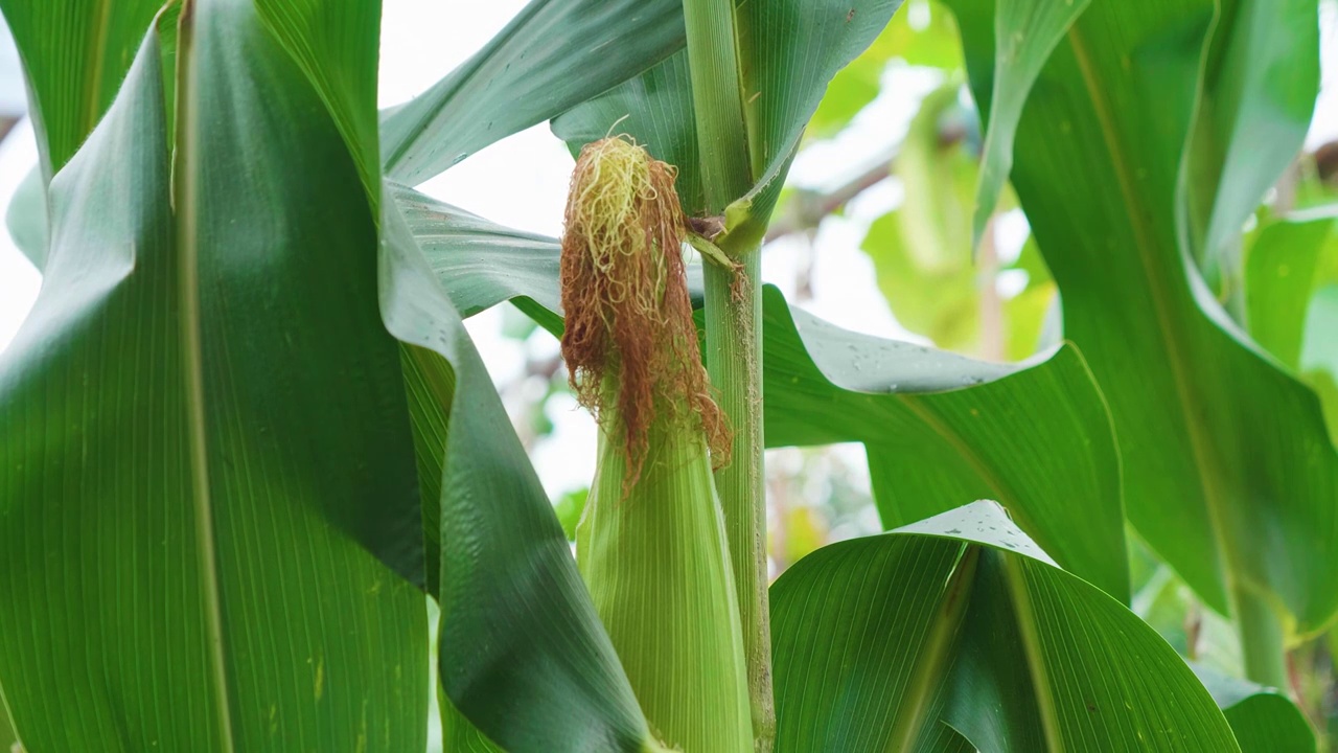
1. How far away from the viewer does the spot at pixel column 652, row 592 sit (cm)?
About 42.5 cm from the camera.
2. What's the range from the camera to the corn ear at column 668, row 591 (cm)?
I'd estimate 42.2 cm.
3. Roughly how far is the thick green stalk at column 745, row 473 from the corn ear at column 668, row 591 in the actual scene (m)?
They're about 0.056 m apart.
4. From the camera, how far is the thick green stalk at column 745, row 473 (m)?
Around 0.457 m.
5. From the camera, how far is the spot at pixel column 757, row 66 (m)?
0.503 m, roughly.
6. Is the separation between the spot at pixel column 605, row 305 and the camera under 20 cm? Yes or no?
No
